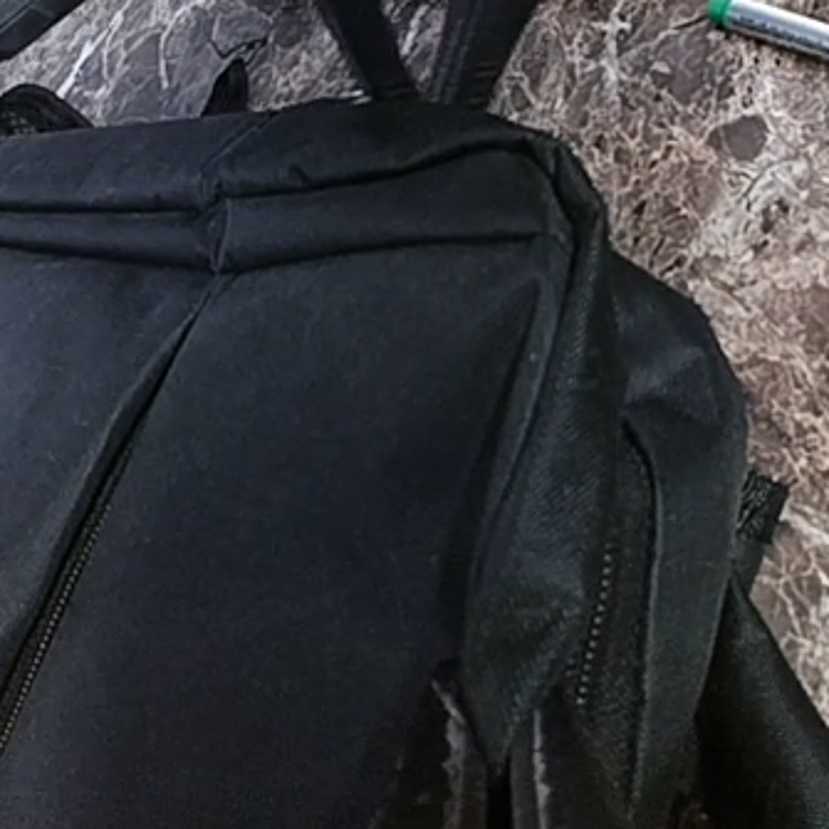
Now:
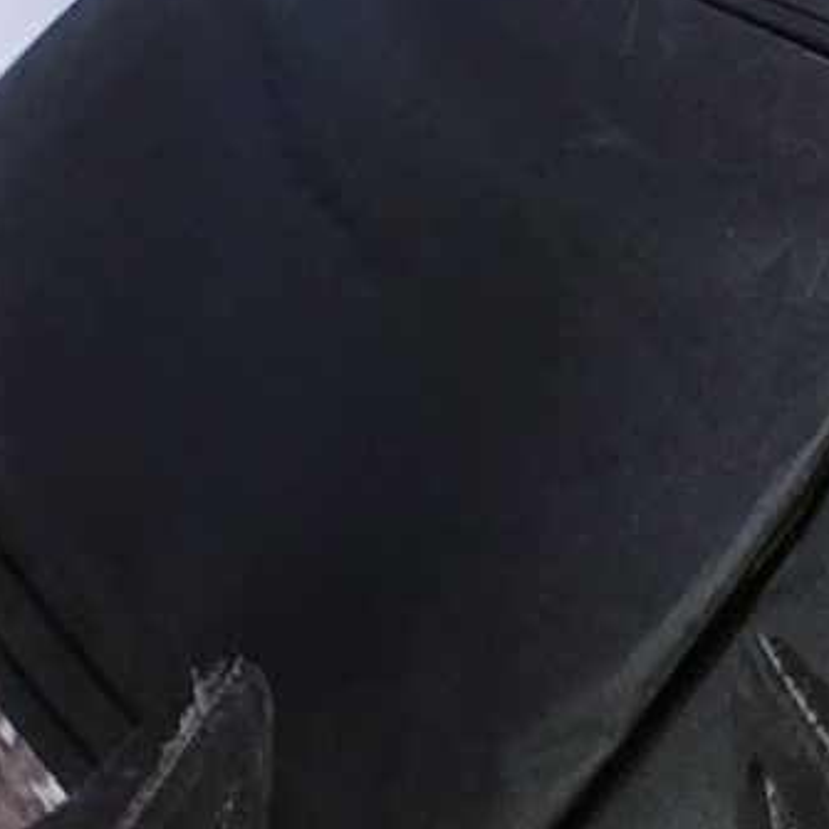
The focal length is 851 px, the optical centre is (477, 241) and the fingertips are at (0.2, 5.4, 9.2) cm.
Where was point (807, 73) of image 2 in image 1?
[28, 287]
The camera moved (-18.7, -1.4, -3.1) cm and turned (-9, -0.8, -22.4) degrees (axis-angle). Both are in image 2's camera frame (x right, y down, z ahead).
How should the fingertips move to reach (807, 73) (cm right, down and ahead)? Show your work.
Same point in image 1: (28, 287)
Lens distortion: too large to triangulate
Estimated depth: about 21.8 cm
Right of the camera: about 9.0 cm
Down from the camera: about -4.6 cm
Offset = (right, down, depth) - fingertips = (9.0, -4.6, 21.8) - (0.2, 5.4, 9.2) = (8.8, -10.0, 12.6) cm
Would closing now pinch that exact spot? no
